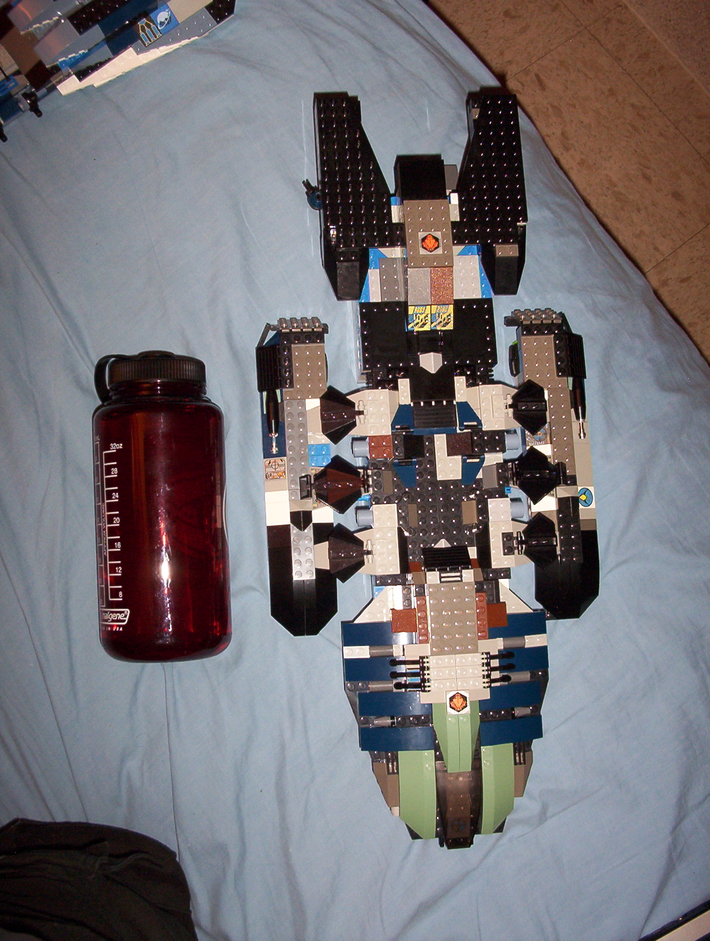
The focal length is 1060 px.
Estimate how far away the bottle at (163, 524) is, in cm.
72.8
